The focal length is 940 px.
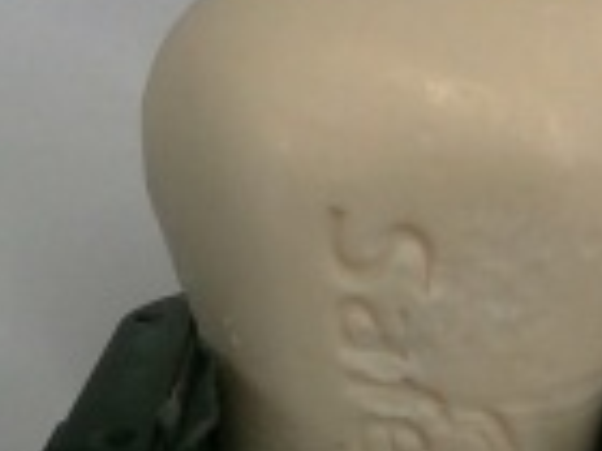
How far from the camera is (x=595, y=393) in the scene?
0.083 meters

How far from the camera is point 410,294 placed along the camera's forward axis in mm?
75

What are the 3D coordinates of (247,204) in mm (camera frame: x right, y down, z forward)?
(-4, -2, 75)

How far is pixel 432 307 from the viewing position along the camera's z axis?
7.5 centimetres

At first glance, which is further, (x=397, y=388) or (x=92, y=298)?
(x=92, y=298)

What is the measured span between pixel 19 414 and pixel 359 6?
0.389ft

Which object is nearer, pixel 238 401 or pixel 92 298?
pixel 238 401

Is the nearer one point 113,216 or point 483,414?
point 483,414

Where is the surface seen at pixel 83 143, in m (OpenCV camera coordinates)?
(-0.041, -0.015, 0.181)

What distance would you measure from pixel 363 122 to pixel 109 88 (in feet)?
0.397

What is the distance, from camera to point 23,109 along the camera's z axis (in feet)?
0.596

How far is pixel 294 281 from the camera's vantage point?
7.6cm

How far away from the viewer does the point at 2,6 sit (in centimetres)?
18.6

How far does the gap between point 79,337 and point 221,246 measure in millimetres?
102

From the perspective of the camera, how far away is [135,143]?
0.182 m

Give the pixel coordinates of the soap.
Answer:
(419, 332)

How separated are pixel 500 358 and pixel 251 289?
2.2 cm

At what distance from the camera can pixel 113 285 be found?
0.573 ft
